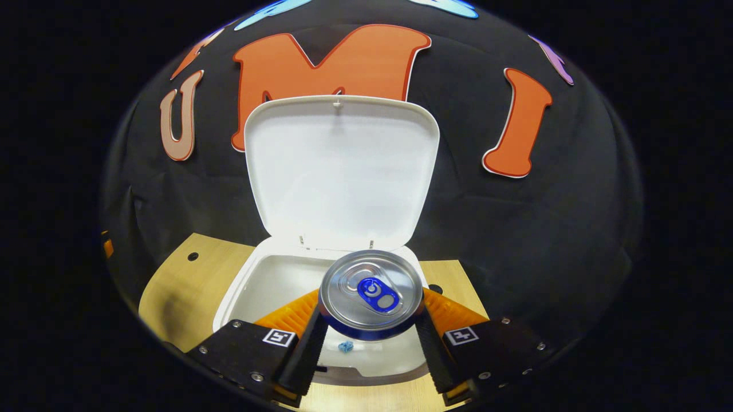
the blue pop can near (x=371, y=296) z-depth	3.9 inches
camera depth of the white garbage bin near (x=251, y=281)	6.5 inches
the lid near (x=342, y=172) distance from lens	6.8 inches
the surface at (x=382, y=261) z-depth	4.6 inches
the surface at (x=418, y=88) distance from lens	9.1 inches
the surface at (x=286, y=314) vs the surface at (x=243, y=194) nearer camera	the surface at (x=286, y=314)
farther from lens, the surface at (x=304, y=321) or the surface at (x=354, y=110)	the surface at (x=354, y=110)
